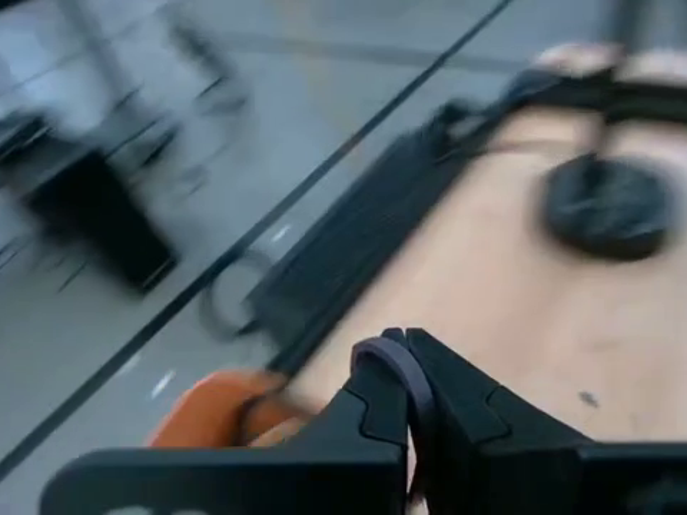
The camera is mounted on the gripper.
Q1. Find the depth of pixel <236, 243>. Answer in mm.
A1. In this image, the depth of pixel <236, 243> is roughly 1862 mm.

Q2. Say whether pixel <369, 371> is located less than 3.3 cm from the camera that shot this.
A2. no

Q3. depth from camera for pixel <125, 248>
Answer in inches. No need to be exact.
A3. Relative to the camera, pixel <125, 248> sits at a depth of 65 in.

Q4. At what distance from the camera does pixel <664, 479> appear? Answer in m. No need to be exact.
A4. Pixel <664, 479> sits 0.03 m from the camera.

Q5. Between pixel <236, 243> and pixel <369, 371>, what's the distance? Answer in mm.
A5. The distance separating pixel <236, 243> and pixel <369, 371> is roughly 1832 mm.

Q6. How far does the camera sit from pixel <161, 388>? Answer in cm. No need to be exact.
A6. Pixel <161, 388> is at a depth of 144 cm.

